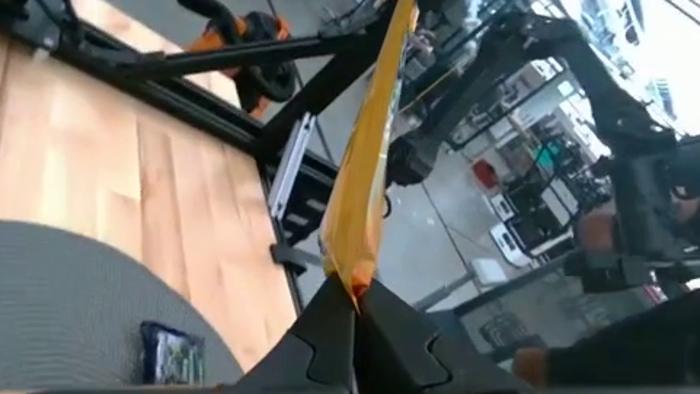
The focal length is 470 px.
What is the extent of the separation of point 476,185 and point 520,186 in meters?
0.47

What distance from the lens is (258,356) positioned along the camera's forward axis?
45.3 centimetres

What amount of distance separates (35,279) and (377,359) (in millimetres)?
340

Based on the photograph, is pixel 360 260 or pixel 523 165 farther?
pixel 523 165

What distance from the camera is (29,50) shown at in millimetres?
462

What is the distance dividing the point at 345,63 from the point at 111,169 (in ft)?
1.06

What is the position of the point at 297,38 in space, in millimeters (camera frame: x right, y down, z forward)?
(-66, -195, 585)

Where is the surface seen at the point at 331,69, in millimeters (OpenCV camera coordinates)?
(-27, -168, 627)

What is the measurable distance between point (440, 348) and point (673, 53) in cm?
429.7

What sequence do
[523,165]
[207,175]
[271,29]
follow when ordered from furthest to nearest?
[523,165]
[271,29]
[207,175]

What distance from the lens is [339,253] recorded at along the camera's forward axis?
0.314 feet

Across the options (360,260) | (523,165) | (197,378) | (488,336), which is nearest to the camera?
(360,260)

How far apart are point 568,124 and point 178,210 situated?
15.089 ft

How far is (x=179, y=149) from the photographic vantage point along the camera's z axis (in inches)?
22.22

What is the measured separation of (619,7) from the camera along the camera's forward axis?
3936 millimetres

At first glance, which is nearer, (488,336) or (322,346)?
(322,346)

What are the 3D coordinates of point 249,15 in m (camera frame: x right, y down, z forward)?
(-0.450, -0.806, 2.088)

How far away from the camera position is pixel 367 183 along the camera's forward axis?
0.10m

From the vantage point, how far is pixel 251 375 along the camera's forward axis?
0.200 ft

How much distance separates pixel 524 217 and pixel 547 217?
19.5 centimetres

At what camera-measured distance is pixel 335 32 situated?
0.59 metres

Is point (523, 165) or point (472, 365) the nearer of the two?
point (472, 365)

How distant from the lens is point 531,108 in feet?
15.41
